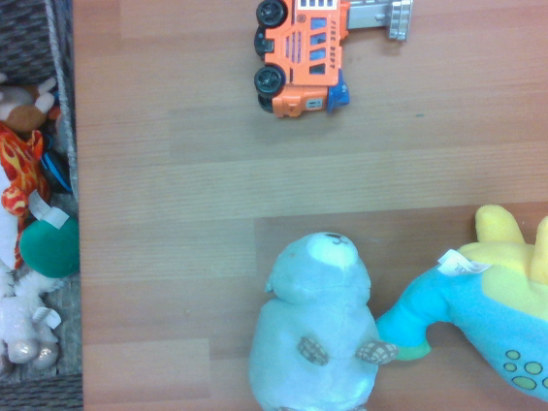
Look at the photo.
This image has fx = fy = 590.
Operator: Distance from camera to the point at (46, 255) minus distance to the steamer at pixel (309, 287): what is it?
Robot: I'd need a view that shows the steamer, and this one doesn't.
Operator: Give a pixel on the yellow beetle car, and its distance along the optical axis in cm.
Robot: I'd need a view that shows the yellow beetle car, and this one doesn't.
Operator: Along the viewing direction, how far away is the toy car?
Robot: Approximately 42.3cm
Operator: Is the point at (517, 124) nearer to the camera than the point at (478, 260), or the other way round?
Robot: The point at (478, 260)
Operator: depth of the point at (243, 294)
Robot: Approximately 45.4cm
